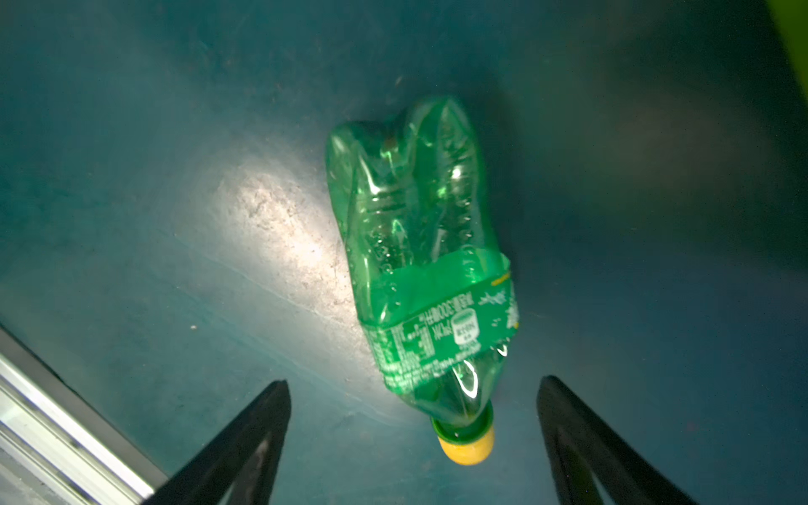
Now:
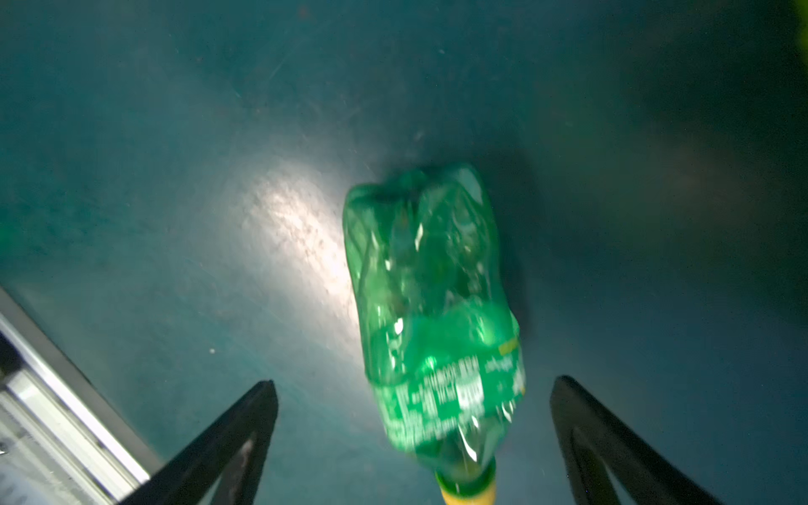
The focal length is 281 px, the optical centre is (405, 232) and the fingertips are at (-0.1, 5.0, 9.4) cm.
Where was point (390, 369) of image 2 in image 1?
[384, 309]
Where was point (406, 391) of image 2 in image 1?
[402, 330]
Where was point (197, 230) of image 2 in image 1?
[169, 197]
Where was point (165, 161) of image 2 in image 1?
[129, 123]
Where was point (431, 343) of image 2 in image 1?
[424, 282]
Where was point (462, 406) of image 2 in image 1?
[458, 343]
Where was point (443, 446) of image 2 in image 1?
[441, 391]
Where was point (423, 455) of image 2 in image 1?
[421, 400]
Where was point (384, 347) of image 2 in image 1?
[376, 289]
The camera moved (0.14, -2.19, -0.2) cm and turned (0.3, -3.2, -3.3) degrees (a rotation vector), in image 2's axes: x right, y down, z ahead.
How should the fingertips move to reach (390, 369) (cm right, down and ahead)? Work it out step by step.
In image 1: (384, 309)
Lens distortion: small
Without the rotation = (384, 309) rotated by (-0.3, 3.2, 3.3) degrees = (395, 309)
Disparity in y = 309 − 369 = -60 px
Pixels from centre = 309 − 232 = 77 px
Depth = (focal length × move down − pixels from centre × move ahead) ÷ disparity = (281 × (-2.19) − 77 × (-0.2)) ÷ (-60) = (-615.39 − (-15.4)) ÷ (-60) = -599.99 ÷ (-60) = 10.0 cm
Right of the camera ≈ -0.5 cm
Down from the camera ≈ 4.6 cm
From the fingertips = (right, down, depth) − fingertips = (-0.5, 4.6, 10.0) − (-0.1, 5.0, 9.4) = (-0.4, -0.4, 0.6) cm
Between the fingers? maybe
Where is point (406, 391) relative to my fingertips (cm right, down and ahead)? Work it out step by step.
In image 1: (402, 330)
Lens distortion: small
Without the rotation = (402, 330) rotated by (-0.3, 3.2, 3.3) degrees = (412, 332)
Disparity in y = 332 − 391 = -59 px
Pixels from centre = 332 − 232 = 100 px
Depth = (focal length × move down − pixels from centre × move ahead) ÷ disparity = (281 × (-2.19) − 100 × (-0.2)) ÷ (-59) = (-615.39 − (-20)) ÷ (-59) = -595.39 ÷ (-59) = 10.1 cm
Right of the camera ≈ 0.0 cm
Down from the camera ≈ 5.3 cm
From the fingertips = (right, down, depth) − fingertips = (0.0, 5.3, 10.1) − (-0.1, 5.0, 9.4) = (0.1, 0.3, 0.7) cm
Between the fingers? yes
